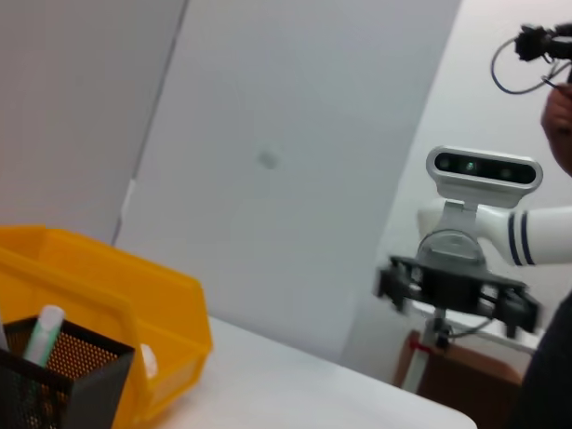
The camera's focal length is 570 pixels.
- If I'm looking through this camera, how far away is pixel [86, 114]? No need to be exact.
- Roughly 29in.
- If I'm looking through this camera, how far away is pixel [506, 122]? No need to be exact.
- Roughly 106in.
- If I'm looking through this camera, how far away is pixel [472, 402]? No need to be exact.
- Roughly 95in.
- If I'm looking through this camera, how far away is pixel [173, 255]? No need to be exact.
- Roughly 37in.
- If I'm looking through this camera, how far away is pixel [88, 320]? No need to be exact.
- Roughly 18in.
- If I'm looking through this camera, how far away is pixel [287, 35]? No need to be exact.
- Roughly 35in.
